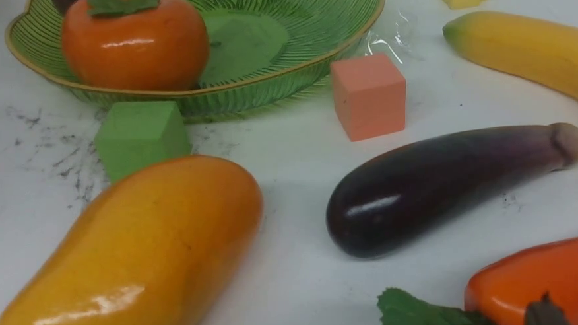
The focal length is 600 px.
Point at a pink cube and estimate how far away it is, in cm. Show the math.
Pixel: (370, 82)
Endpoints: (363, 56), (378, 136)
Size in the image = √((378 − 363)² + (136 − 56)²) = 81 px
Actual size ≈ 4.7 cm
Distance from the camera = focal length × actual size / size in the image = 600 × 4.7 / 81 = 34.8 cm
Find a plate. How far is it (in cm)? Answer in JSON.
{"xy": [288, 5], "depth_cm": 47.8}
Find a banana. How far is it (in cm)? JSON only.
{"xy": [545, 51], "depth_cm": 37.0}
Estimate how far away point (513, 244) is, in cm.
29.3
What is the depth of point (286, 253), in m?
0.29
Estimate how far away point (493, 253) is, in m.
0.29
